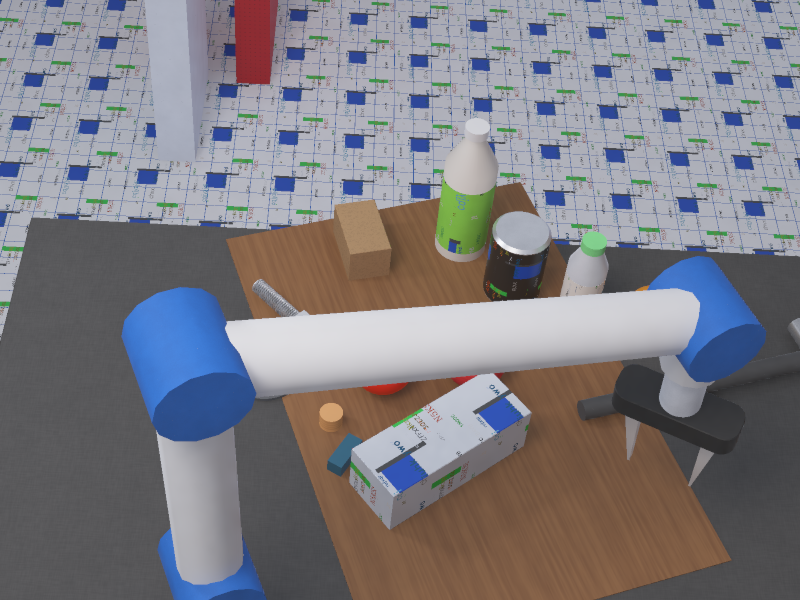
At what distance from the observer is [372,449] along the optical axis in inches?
59.46

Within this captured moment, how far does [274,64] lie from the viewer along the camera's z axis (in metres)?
3.42

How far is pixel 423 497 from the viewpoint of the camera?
152.3 cm

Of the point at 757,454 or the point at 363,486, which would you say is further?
the point at 757,454

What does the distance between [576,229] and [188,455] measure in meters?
2.12

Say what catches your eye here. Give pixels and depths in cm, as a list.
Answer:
- can (516, 257): 167.4 cm
- bottle (467, 195): 170.6 cm

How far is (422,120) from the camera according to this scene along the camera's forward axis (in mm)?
3317

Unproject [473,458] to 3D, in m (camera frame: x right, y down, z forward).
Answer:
(0.083, 0.178, 1.541)

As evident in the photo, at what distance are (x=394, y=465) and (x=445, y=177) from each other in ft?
1.32

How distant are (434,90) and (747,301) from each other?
1725 mm

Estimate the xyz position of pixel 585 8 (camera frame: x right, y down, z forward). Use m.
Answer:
(0.495, -0.778, 3.656)

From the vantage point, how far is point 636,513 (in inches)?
61.47

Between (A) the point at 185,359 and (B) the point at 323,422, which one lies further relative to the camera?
(B) the point at 323,422

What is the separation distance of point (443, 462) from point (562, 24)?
2316 millimetres

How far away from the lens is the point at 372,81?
3.40 metres

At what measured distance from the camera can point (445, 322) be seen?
1.12m

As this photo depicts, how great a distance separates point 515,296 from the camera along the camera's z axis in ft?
5.67
